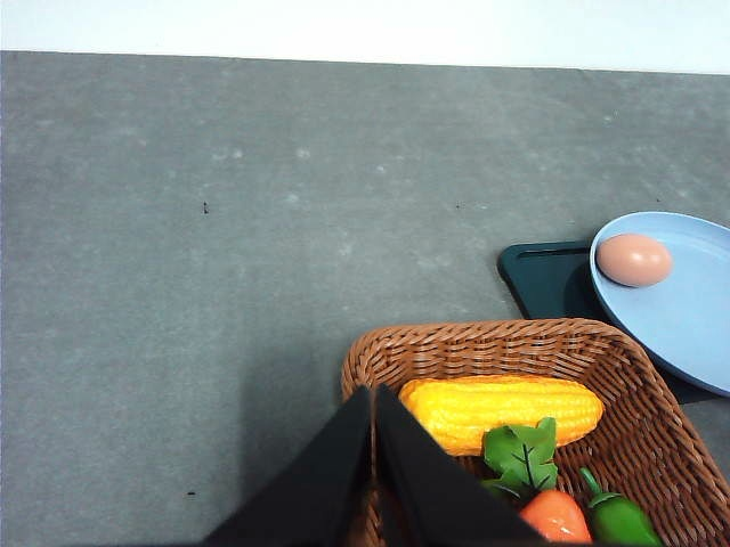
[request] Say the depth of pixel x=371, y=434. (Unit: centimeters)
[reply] I'd say 10.5 cm.
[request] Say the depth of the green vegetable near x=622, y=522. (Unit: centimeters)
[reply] I'd say 27.7 cm.
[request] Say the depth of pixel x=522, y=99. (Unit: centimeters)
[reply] I'd say 70.1 cm.
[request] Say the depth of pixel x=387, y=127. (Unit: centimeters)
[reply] I'd say 61.0 cm.
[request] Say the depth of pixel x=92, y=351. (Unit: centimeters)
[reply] I'd say 36.1 cm.
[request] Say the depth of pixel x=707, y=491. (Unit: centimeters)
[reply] I'd say 28.1 cm.
